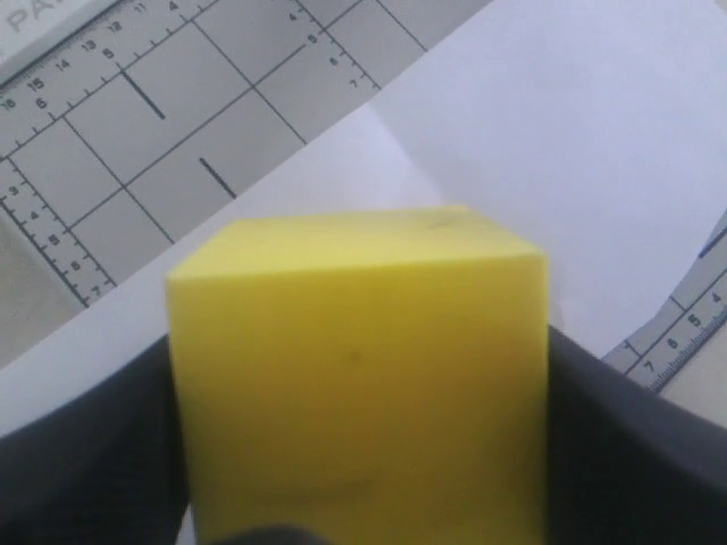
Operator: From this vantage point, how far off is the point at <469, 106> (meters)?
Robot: approximately 0.181 meters
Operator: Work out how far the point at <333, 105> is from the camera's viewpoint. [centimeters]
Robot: approximately 17.9 centimeters
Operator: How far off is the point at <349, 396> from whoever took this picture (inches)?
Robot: approximately 3.6 inches
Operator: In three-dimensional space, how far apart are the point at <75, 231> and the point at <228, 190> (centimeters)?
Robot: approximately 4.7 centimeters
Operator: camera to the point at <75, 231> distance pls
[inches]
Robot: approximately 6.6 inches
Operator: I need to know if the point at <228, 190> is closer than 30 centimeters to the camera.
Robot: yes
